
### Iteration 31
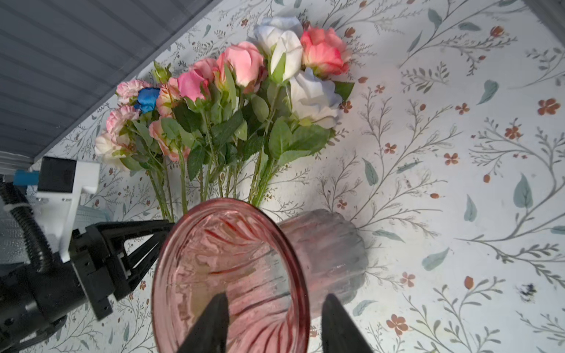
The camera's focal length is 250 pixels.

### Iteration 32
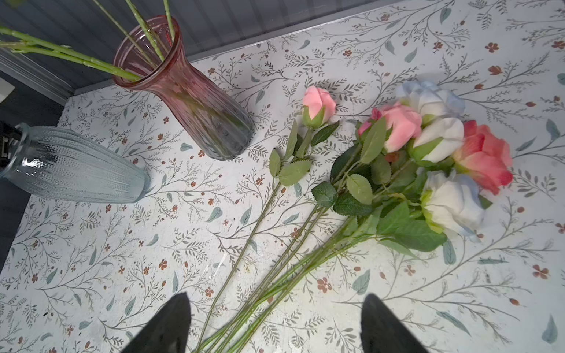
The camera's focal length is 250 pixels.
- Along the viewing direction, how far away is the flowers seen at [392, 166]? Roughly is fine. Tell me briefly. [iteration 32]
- Somewhere near 34 centimetres.
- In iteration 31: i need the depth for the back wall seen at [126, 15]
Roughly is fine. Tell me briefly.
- Approximately 49 centimetres.
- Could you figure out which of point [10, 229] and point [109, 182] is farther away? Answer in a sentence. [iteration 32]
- Point [10, 229] sits farther back.
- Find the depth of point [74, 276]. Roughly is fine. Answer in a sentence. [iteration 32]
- Point [74, 276] sits about 48 centimetres away.
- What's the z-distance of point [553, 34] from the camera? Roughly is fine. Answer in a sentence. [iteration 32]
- I'd estimate 36 centimetres.
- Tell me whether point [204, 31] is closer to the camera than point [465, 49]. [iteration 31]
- No.
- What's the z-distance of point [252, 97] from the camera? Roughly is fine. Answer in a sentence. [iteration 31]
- Its depth is about 35 centimetres.
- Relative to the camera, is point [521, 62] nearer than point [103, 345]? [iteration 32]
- Yes.
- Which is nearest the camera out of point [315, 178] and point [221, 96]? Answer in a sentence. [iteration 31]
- The nearer one is point [315, 178].
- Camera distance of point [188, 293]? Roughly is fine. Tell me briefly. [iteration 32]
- About 40 centimetres.
